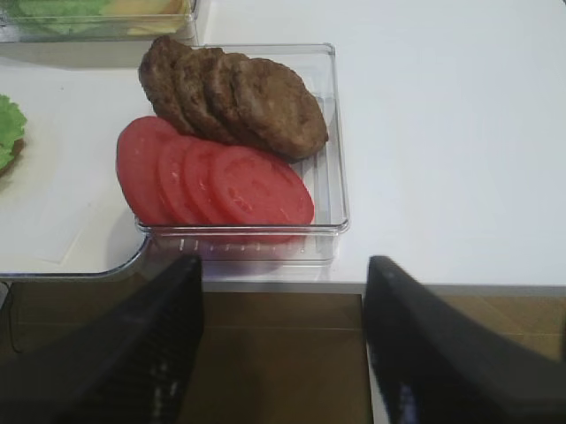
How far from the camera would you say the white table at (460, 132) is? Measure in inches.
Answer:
Depth: 14.6 in.
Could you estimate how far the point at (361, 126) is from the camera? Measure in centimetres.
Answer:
Maybe 37.7 cm.
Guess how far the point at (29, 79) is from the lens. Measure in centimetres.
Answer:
The point at (29, 79) sits about 41.9 cm away.
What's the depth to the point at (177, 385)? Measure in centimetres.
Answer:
It's about 9.9 cm away.
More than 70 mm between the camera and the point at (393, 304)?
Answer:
Yes
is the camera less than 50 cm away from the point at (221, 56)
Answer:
Yes
